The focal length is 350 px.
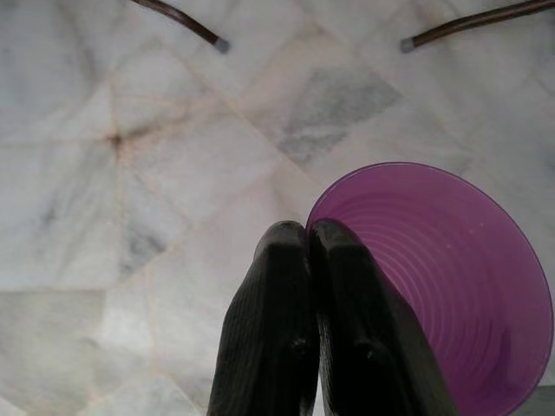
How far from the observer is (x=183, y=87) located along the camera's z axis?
766 millimetres

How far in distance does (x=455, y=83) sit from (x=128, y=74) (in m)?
0.726

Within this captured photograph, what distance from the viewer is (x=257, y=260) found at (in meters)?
0.077

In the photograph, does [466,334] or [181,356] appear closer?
[466,334]

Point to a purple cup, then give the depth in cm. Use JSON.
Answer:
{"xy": [451, 287], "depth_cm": 13.3}

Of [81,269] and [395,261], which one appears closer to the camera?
[395,261]

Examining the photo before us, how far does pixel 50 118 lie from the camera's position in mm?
803

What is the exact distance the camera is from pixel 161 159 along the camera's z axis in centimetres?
73.9

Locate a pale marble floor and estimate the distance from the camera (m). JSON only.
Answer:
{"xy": [131, 173], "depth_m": 0.745}

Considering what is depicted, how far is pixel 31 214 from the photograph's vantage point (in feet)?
2.527

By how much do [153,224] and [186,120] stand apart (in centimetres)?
22.8

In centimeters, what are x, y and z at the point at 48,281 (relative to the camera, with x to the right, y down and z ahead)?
(-48.7, 15.1, 73.2)

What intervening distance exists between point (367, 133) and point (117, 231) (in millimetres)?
548

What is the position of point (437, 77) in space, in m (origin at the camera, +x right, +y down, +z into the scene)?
(0.338, -0.284, 0.757)

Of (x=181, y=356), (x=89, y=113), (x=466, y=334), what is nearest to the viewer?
(x=466, y=334)

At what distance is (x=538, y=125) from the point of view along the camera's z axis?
2.535 feet

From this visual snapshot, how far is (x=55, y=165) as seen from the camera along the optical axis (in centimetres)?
78.3

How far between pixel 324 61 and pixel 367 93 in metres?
0.115

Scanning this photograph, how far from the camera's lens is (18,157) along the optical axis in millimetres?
801
